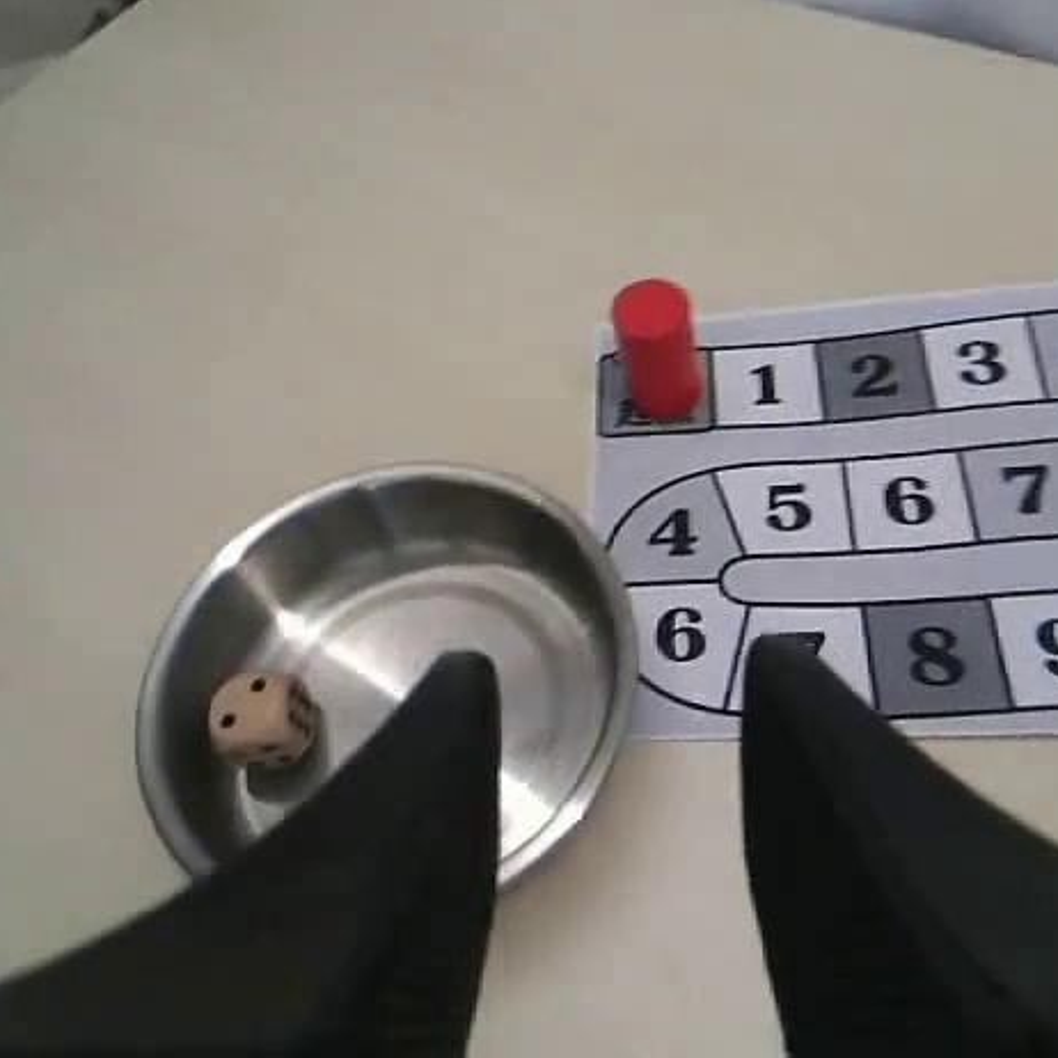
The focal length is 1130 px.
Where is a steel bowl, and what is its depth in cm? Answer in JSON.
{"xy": [390, 566], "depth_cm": 47.1}
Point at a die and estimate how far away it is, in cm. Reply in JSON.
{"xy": [264, 715], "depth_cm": 41.3}
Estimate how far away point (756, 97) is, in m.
0.630
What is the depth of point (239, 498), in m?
0.511
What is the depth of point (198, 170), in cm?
66.5
